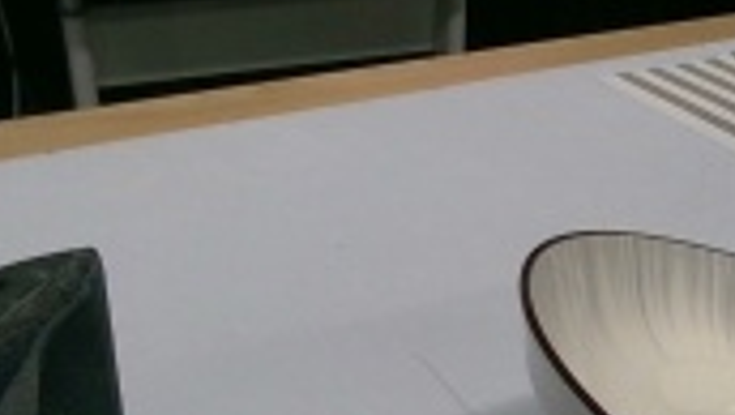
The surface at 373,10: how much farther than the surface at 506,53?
Relative to the camera, the surface at 373,10 is deeper than the surface at 506,53 by 130.4 cm.
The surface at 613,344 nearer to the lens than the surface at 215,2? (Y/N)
Y
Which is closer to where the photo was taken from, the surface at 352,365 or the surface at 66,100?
Depth-wise, of the surface at 352,365 and the surface at 66,100, the nearer is the surface at 352,365.
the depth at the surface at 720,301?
Looking through the camera, the surface at 720,301 is about 25.6 cm away.
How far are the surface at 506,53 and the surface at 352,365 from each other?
The surface at 352,365 lies at a distance from the surface at 506,53 of about 35.3 cm.
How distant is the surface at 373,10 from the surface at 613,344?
The direct distance between the surface at 613,344 and the surface at 373,10 works out to 173.5 cm.
